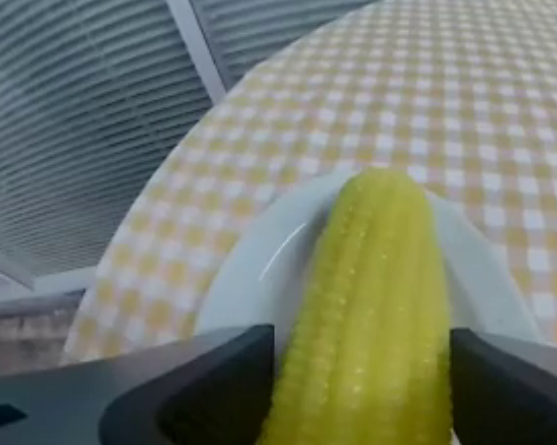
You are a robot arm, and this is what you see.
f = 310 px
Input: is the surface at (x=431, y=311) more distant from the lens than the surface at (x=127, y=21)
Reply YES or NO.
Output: NO
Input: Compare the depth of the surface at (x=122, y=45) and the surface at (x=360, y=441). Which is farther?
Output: the surface at (x=122, y=45)
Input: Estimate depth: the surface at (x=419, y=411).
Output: about 7.3 centimeters
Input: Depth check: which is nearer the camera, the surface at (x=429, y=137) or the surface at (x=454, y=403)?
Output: the surface at (x=454, y=403)
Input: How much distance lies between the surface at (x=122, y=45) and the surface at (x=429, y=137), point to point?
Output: about 51.1 centimeters
